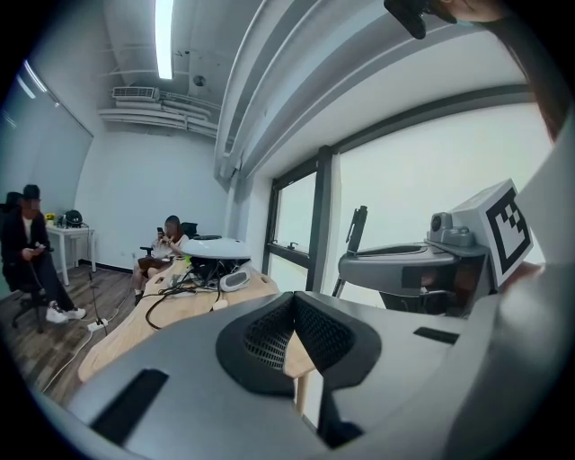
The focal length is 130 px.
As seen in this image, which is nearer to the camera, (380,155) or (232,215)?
(380,155)

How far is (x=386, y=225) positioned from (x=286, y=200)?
1.137m

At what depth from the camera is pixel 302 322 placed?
90 mm

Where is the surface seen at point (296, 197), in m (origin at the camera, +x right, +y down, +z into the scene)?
(0.068, -0.327, 1.391)

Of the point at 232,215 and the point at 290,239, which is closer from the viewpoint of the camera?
the point at 290,239

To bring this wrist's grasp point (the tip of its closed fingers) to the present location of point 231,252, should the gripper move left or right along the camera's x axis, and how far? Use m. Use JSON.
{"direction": "left", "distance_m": 0.341}

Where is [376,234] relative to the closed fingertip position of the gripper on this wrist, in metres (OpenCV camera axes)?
(0.483, -0.017, 0.578)

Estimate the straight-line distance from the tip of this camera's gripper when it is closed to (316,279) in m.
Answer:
0.875

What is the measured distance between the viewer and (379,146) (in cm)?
67.6

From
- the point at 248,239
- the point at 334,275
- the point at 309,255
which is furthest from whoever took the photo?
the point at 248,239

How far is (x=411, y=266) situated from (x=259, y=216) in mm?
1670

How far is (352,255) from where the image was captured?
0.136 metres

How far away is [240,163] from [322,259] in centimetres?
201.2

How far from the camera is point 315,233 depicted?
94.6 cm

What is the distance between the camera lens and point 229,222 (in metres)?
2.034

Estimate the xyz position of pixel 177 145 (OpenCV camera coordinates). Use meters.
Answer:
(-2.029, -1.514, 1.813)

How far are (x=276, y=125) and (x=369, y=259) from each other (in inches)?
52.58

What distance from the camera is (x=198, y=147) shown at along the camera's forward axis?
2028 millimetres

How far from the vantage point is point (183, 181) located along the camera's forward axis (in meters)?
1.959

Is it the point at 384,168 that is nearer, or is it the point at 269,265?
the point at 384,168

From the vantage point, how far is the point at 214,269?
26.27 inches

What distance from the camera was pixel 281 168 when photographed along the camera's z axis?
141.9 cm

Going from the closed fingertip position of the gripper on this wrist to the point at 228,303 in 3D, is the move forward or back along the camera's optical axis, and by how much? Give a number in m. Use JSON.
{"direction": "forward", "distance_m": 0.449}

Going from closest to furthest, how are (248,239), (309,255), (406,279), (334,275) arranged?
1. (406,279)
2. (334,275)
3. (309,255)
4. (248,239)

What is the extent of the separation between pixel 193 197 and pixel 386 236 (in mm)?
2706

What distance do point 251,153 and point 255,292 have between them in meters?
1.560

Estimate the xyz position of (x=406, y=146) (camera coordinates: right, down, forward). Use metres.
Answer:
(0.640, -0.448, 0.538)
